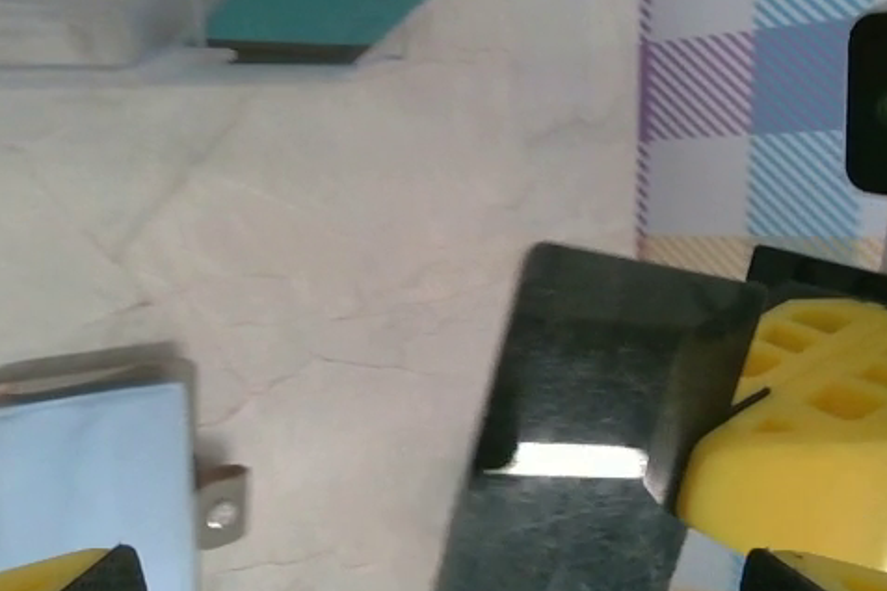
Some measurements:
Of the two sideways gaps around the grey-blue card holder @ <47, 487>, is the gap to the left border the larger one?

No

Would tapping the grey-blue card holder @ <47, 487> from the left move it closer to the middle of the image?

Yes

